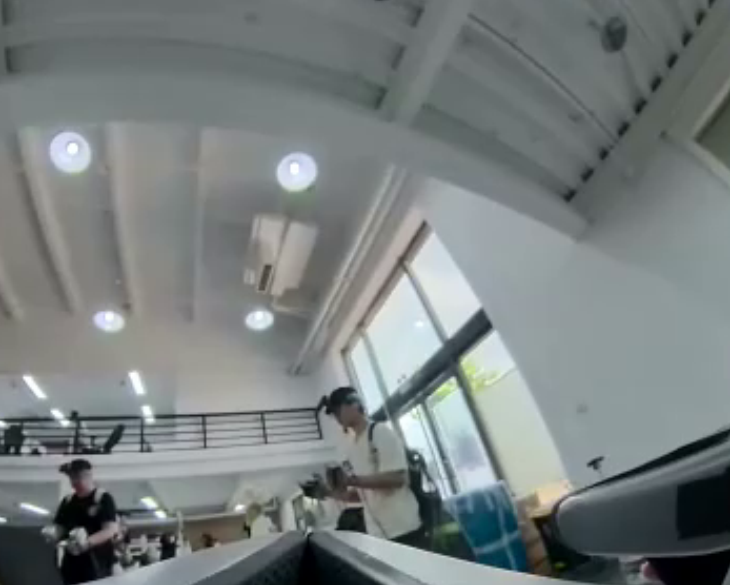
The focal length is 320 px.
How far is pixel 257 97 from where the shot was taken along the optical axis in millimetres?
1199

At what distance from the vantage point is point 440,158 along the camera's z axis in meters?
1.76

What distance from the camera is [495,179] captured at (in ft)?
6.60

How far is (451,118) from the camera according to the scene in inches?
73.43

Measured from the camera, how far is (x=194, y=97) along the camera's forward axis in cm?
107.0

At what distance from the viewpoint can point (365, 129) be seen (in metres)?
1.49

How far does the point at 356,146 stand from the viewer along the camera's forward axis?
1.52 metres

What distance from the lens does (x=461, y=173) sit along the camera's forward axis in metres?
1.88

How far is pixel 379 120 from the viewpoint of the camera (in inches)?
60.10
